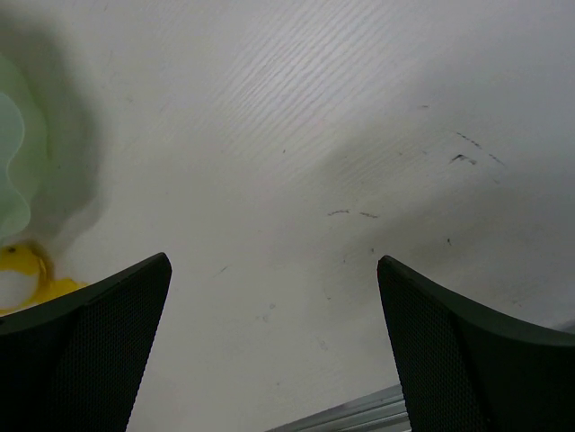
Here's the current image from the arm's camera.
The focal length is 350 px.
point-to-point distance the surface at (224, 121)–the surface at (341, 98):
8.8 centimeters.
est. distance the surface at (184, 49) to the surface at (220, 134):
6.5 centimeters.
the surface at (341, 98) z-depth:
22.6 centimeters.
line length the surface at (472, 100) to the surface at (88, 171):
31.2 centimeters.
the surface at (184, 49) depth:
25.2 centimeters.
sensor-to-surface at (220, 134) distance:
26.3 centimeters.
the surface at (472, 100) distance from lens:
20.2 centimeters.
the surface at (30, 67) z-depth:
30.3 centimeters.
